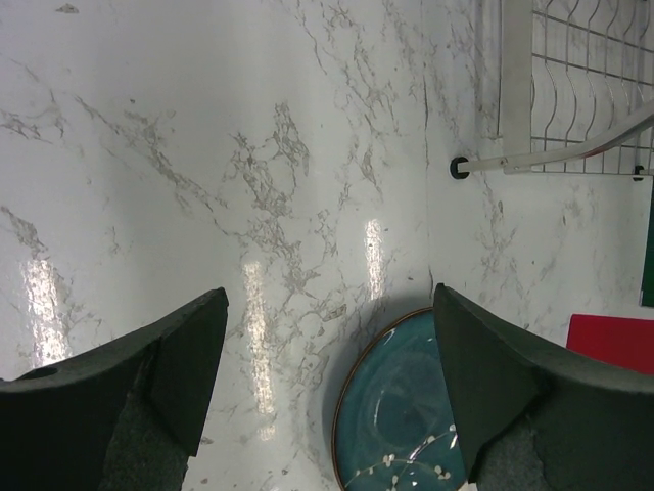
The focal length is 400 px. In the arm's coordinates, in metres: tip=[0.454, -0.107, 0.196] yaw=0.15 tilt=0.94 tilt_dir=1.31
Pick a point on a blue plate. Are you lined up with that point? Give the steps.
Blue plate: at (395, 442)
Going straight down, the gripper lands at: (217, 262)
Gap right in the image ≈ 0.172 m
Gap up in the image ≈ -0.191 m
Image right, in the arm's axes = (cos(yaw), sin(yaw)) = (cos(0.15), sin(0.15)) = (0.989, 0.149)
Image up, in the arm's axes = (-sin(yaw), cos(yaw)) = (-0.149, 0.989)
Move = gap right × image right + gap up × image up = 0.172 × (0.989, 0.149) + (-0.191) × (-0.149, 0.989) = (0.199, -0.163) m
Target = tip + move = (0.454, -0.107) + (0.199, -0.163) = (0.653, -0.270) m
Length of the move = √(0.199² + (-0.163)²) = 0.257 m
Lined up (within 0.02 m)? 0.257 ≥ 0.02, so no
